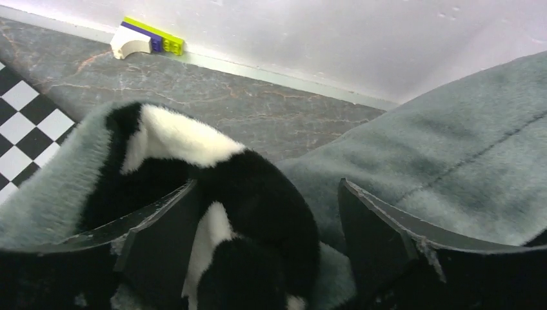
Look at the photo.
<question>I'd like to know the distance between the surface at (101, 253) and the surface at (405, 57).</question>
<answer>Roughly 42.2 centimetres.</answer>
<question>What depth would a depth sensor at the camera report for the surface at (397, 183)?</question>
<answer>Roughly 16.8 centimetres.</answer>
<question>In this image, which is closer: the surface at (350, 86) or the surface at (407, 23)?</question>
<answer>The surface at (407, 23).</answer>
